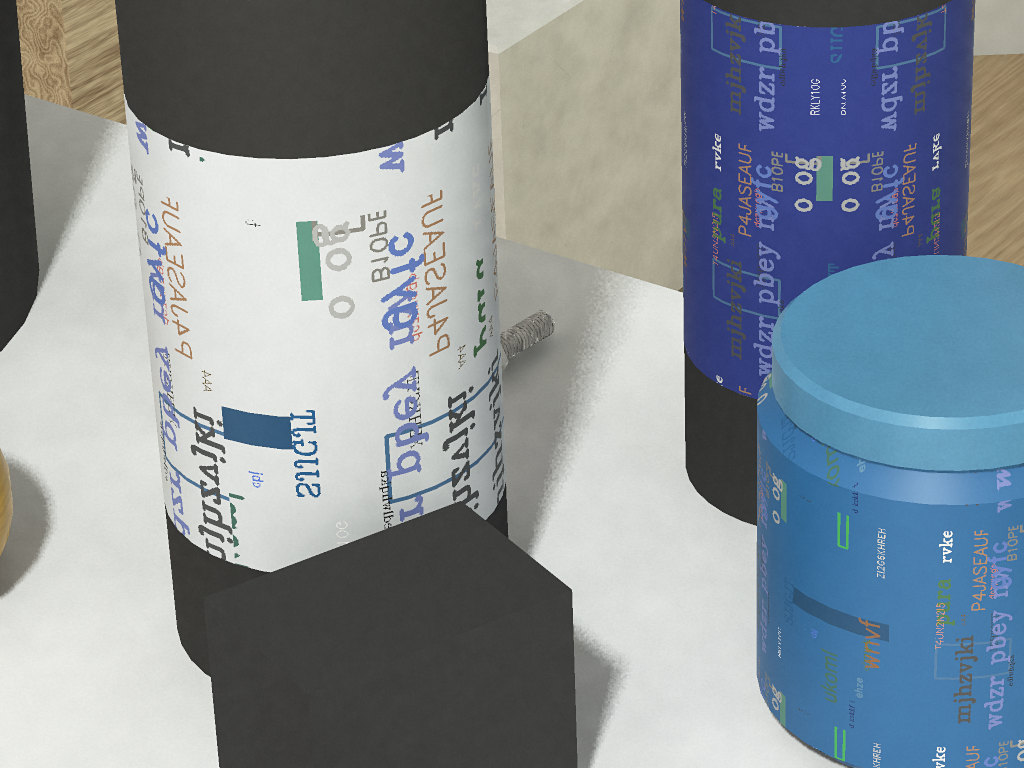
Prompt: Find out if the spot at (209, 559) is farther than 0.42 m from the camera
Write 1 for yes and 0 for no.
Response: 1

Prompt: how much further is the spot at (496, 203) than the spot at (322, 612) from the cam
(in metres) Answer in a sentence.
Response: Taking the spot at (322, 612) as the reference, the spot at (496, 203) is farther away by 1.915 m.

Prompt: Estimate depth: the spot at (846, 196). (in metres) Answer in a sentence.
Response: The range from the camera to the spot at (846, 196) is 0.905 m.

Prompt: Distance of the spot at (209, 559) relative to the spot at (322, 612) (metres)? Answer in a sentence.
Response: Measured in 3D, the distance from the spot at (322, 612) to the spot at (209, 559) is 0.074 m.

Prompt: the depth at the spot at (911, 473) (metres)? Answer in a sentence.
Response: The spot at (911, 473) has a depth from the camera of 0.816 m.

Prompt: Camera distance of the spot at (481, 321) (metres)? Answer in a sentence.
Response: In this image, the depth of the spot at (481, 321) is roughly 0.869 m.

